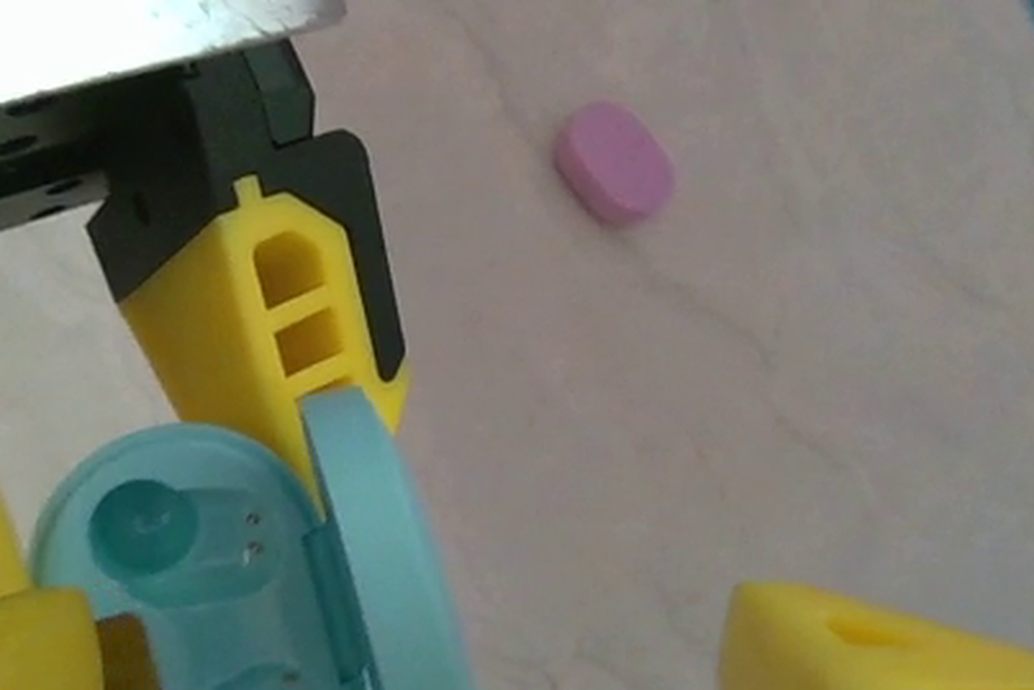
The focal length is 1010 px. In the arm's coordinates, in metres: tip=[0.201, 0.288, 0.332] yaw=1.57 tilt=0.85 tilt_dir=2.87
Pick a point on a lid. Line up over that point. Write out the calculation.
Lid: pixel (386, 545)
Going straight down, the gripper lands at: (377, 639)
Offset right in the image: about 0.000 m
Offset up in the image: about 0.009 m
Image right, in the arm's axes = (cos(yaw), sin(yaw)) = (cos(1.57), sin(1.57)) = (0.001, 1.000)
Image up, in the arm's axes = (-sin(yaw), cos(yaw)) = (-1.000, 0.001)
Move = offset right * image right + offset up * image up = 0.000 * (0.001, 1.000) + 0.009 * (-1.000, 0.001) = (-0.009, 0.000) m
Target = tip + move = (0.201, 0.288) + (-0.009, 0.000) = (0.192, 0.288) m
Distance to move = sqrt((-0.009)^2 + 0.000^2) = 0.009 m
Lined up already (within 0.02 m)? 0.009 < 0.02, so yes
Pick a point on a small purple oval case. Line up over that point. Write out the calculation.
Small purple oval case: pixel (614, 165)
Going straight down, the gripper lands at: (377, 639)
Offset right in the image: about 0.187 m
Offset up in the image: about 0.203 m
Image right, in the arm's axes = (cos(yaw), sin(yaw)) = (cos(1.57), sin(1.57)) = (0.001, 1.000)
Image up, in the arm's axes = (-sin(yaw), cos(yaw)) = (-1.000, 0.001)
Move = offset right * image right + offset up * image up = 0.187 * (0.001, 1.000) + 0.203 * (-1.000, 0.001) = (-0.203, 0.187) m
Target = tip + move = (0.201, 0.288) + (-0.203, 0.187) = (-0.002, 0.475) m
Distance to move = sqrt((-0.203)^2 + 0.187^2) = 0.276 m
Lined up already (within 0.02 m)? 0.276 >= 0.02, so no
